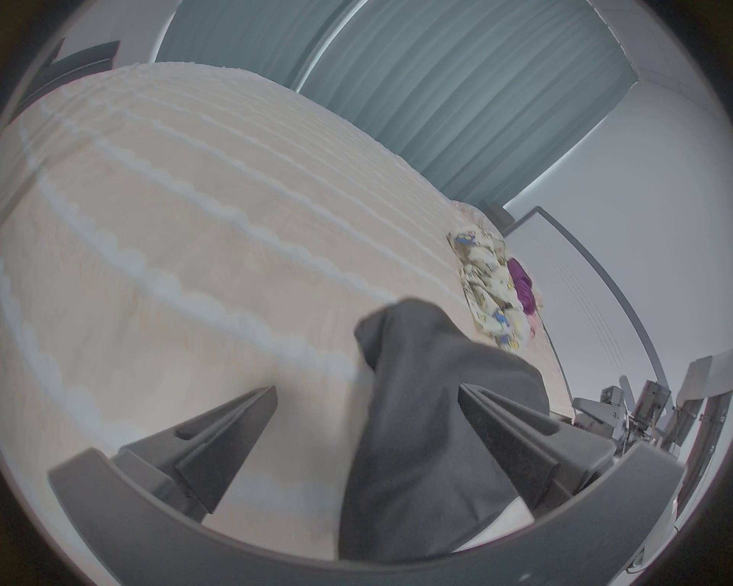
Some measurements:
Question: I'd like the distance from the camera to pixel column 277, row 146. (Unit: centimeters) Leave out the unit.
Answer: 22.9

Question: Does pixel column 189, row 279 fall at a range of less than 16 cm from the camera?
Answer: yep

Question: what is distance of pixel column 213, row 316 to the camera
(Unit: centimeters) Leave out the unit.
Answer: 8.7

